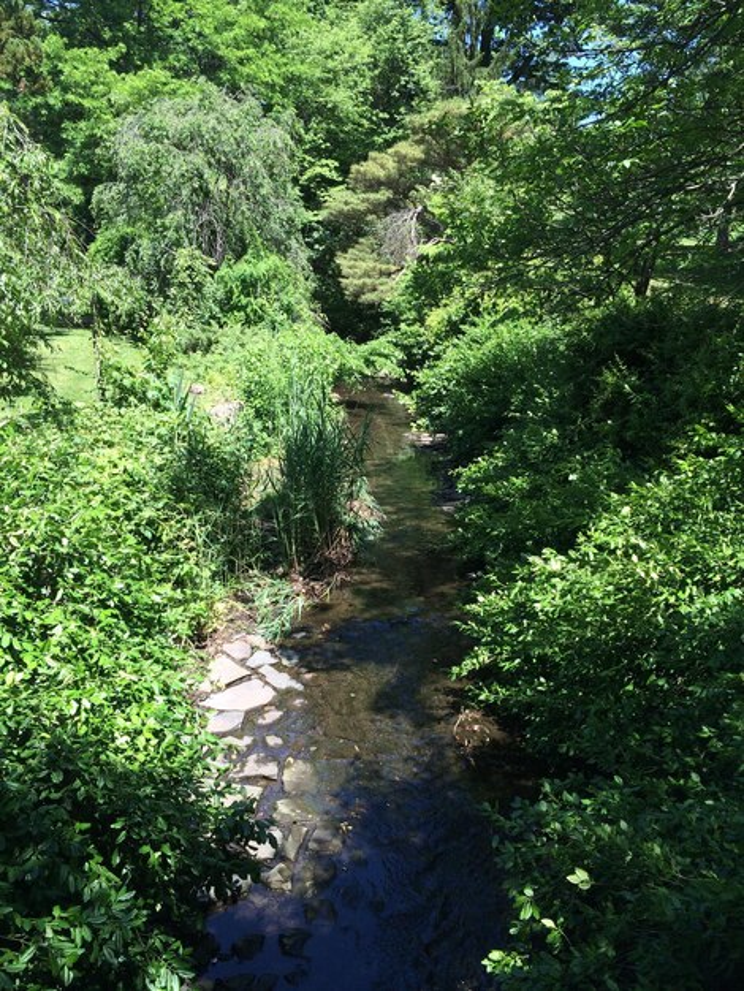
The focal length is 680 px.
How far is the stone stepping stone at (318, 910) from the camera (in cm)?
296.3
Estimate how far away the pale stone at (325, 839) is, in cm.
334.8
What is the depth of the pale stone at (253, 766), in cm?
382.2
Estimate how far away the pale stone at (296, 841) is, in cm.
333.0
